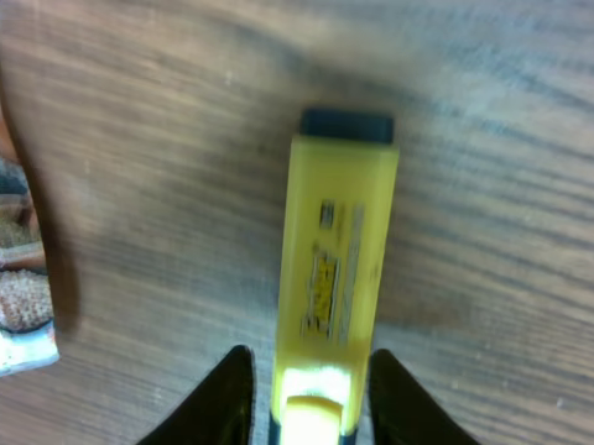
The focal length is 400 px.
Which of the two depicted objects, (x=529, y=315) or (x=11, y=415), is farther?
(x=11, y=415)

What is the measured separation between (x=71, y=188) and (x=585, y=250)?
0.470 ft

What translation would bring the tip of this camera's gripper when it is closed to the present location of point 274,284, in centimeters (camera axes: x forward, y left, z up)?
(2.0, 1.1, 1.7)

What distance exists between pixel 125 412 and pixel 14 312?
48 mm

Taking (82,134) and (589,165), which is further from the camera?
(82,134)

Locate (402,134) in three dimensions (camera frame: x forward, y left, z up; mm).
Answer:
(102, -27, 23)

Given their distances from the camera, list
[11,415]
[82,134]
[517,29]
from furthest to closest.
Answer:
[11,415] → [82,134] → [517,29]

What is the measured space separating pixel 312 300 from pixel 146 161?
2.55 inches

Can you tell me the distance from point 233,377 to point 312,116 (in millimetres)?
64

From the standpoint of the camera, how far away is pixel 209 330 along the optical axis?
12.1 centimetres

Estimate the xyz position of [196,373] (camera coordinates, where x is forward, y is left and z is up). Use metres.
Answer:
(0.125, 0.031, -0.047)

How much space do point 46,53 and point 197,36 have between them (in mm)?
44

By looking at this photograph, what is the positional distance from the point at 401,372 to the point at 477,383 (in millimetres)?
49

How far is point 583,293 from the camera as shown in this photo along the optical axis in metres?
0.101

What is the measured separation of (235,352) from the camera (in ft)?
0.288

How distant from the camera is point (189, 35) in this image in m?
0.106

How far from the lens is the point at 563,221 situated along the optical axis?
0.099 metres

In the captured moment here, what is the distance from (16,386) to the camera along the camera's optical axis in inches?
5.37

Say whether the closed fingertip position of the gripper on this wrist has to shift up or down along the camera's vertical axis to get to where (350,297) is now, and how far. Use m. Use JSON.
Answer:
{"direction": "up", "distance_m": 0.019}

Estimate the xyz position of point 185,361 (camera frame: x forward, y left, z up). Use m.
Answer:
(0.124, 0.034, -0.043)

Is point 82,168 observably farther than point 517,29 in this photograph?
Yes

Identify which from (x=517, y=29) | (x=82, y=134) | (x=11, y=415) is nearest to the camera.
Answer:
(x=517, y=29)

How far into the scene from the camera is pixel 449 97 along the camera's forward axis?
9.9 centimetres

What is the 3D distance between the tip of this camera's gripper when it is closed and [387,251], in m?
0.036

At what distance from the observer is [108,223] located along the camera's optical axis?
12.0 cm

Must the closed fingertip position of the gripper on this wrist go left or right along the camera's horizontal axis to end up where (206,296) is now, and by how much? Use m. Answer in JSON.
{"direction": "left", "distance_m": 0.031}

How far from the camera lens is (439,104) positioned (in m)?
0.099
